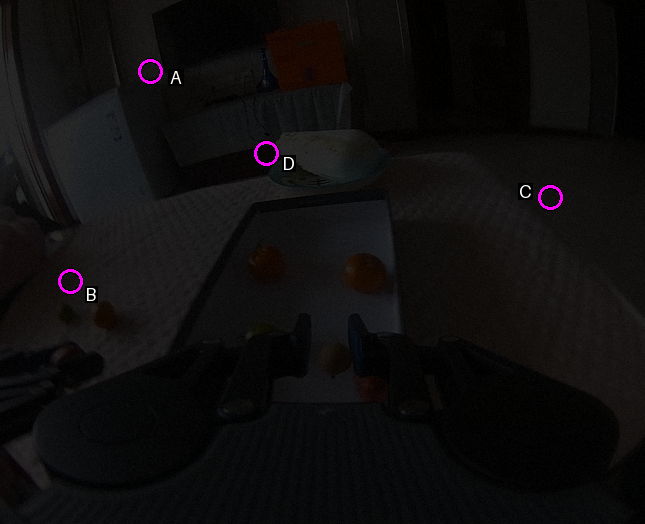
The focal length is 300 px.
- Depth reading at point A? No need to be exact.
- 69 inches
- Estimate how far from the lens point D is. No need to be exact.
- 70 inches
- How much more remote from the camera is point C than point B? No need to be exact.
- 35 inches
